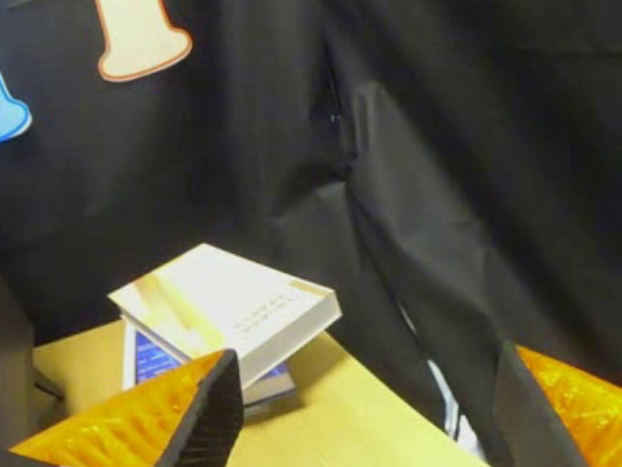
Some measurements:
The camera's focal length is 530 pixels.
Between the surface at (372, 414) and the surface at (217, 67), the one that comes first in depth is the surface at (372, 414).
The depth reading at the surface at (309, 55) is 858 mm.
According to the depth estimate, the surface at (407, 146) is 844 mm from the camera.
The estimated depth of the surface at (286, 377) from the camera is 521 mm.
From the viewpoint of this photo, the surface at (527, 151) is 602 mm away.
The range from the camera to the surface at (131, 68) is 773 mm.
